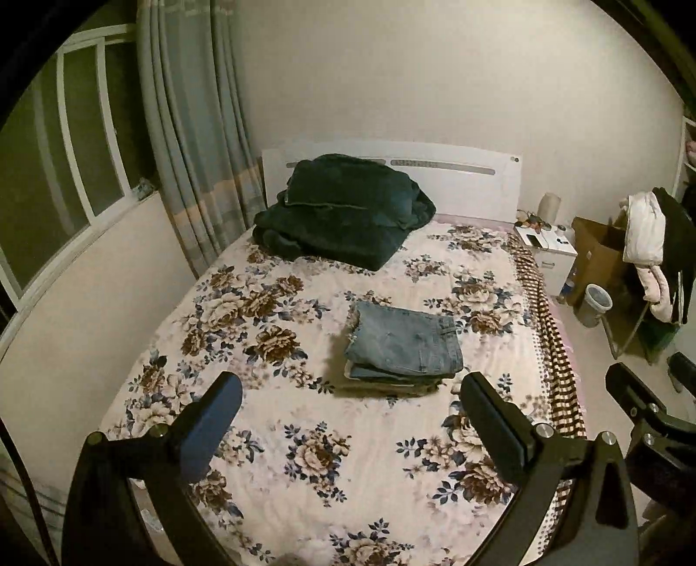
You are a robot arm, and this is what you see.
Verify: the floral bed located at 331,470 has smaller depth from the camera than the dark green folded blanket located at 344,213.
=> Yes
Can you tell if the white headboard located at 470,183 is more than 1.1m away from the camera?
=> Yes
Give me the range from the camera to pixel 473,133. Use metres. Number only.
=> 1.35
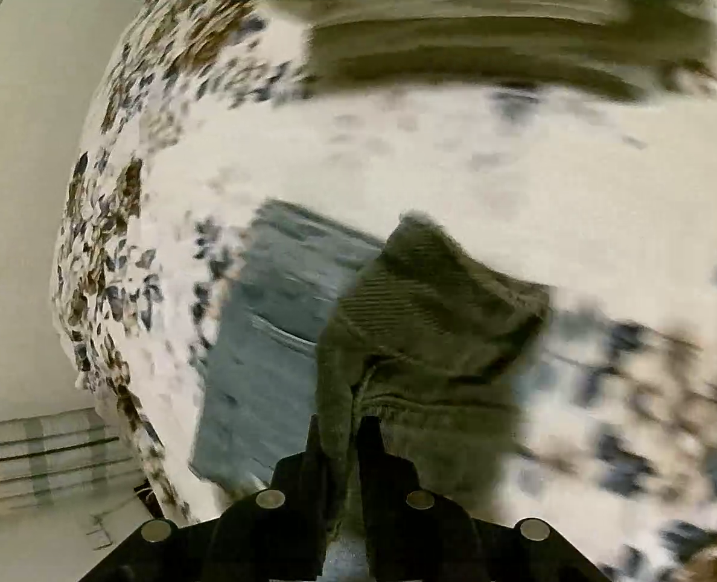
Can you tell if pixel 654,225 is more than 0.2m away from the camera?
=> No
Give me the range from the camera to pixel 39,239. Use metres. Number only.
=> 0.87
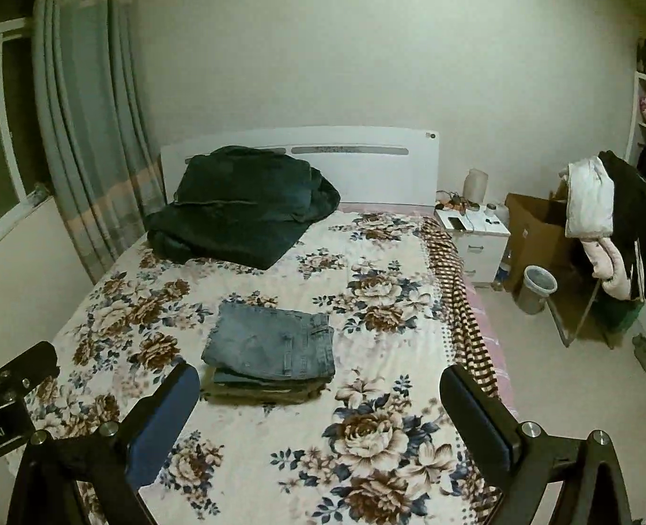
Can you tell if the white nightstand located at 477,240 is more than 4m away from the camera?
=> No
Give me the range from the camera to pixel 286,274. Use metres. Number only.
=> 1.19
